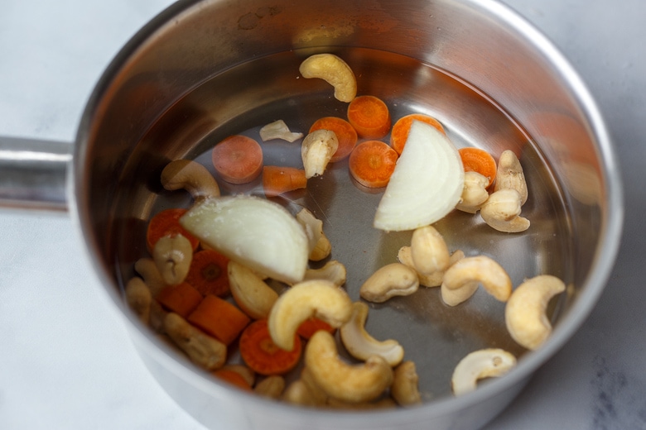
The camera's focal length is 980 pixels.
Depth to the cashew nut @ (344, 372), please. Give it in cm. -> About 29.5 cm
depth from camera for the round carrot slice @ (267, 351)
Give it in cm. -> About 32.2 cm
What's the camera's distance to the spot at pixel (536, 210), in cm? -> About 36.8 cm
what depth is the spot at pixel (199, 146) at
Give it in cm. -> About 38.2 cm
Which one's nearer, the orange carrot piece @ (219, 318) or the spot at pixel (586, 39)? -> The orange carrot piece @ (219, 318)
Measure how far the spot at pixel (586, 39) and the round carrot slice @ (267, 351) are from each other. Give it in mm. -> About 196 mm
